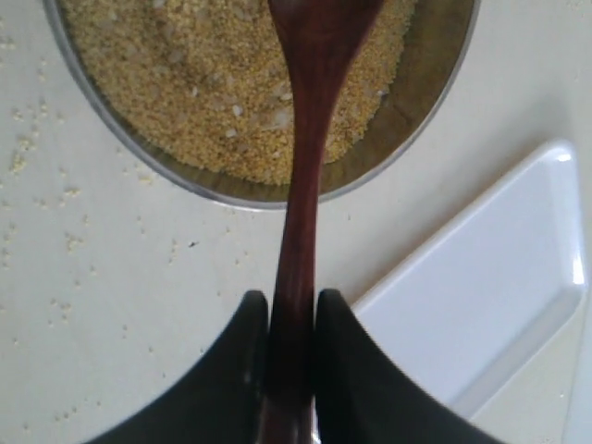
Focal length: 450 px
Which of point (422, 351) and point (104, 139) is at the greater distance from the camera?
point (422, 351)
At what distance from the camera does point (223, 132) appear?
It's roughly 15 centimeters from the lens.
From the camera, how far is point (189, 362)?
Somewhere near 23 centimeters.
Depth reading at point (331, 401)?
It's roughly 9 centimeters from the lens.
